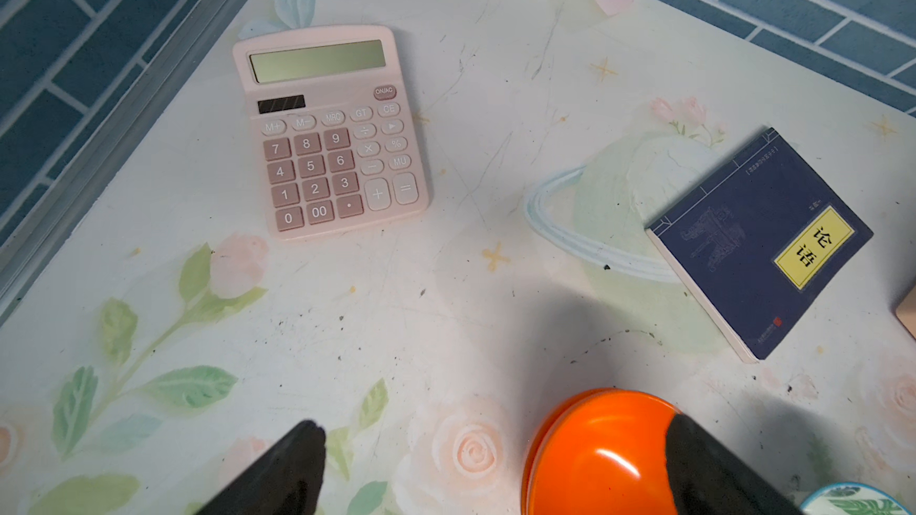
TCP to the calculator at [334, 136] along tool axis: 20 centimetres
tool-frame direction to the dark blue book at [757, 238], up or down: Down
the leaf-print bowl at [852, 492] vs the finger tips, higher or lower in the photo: Lower
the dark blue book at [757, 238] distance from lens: 32 centimetres
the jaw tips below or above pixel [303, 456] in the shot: Above
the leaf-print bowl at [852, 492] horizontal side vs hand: Right
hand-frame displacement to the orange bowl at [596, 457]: 7 centimetres to the right, 16 centimetres down, 8 centimetres forward
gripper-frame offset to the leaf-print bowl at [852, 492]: 25 centimetres to the right, 18 centimetres down, 7 centimetres forward
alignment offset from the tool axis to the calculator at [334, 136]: 12 centimetres to the left, 2 centimetres up
